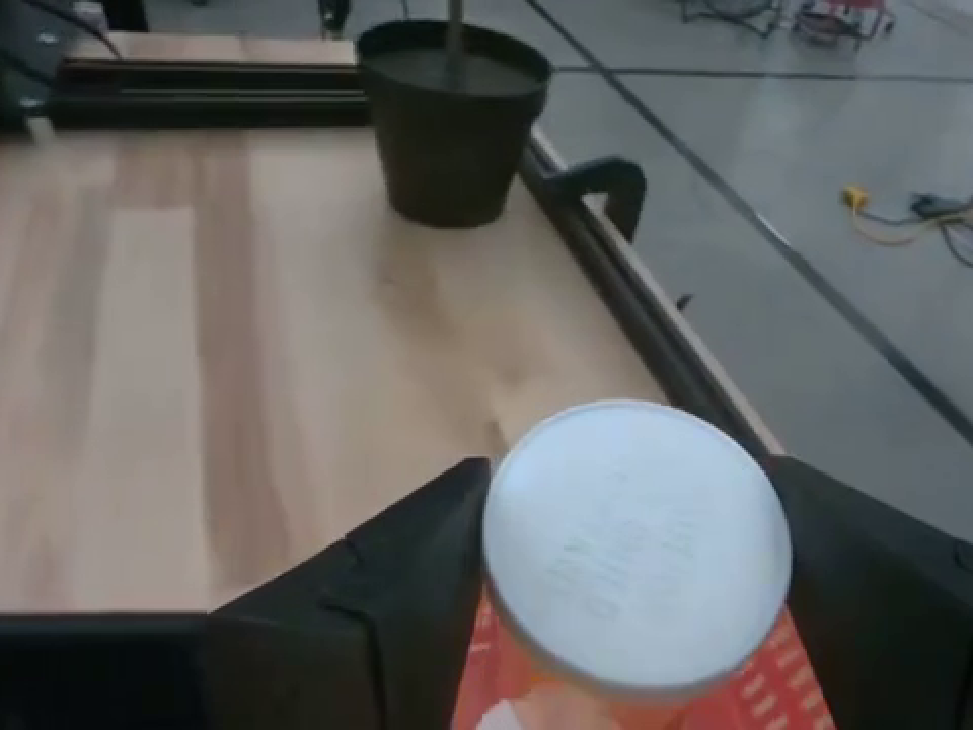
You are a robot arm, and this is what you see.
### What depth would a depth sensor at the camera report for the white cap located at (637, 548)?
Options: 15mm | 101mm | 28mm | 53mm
101mm

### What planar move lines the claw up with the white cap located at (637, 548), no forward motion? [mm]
right 0mm, down 5mm

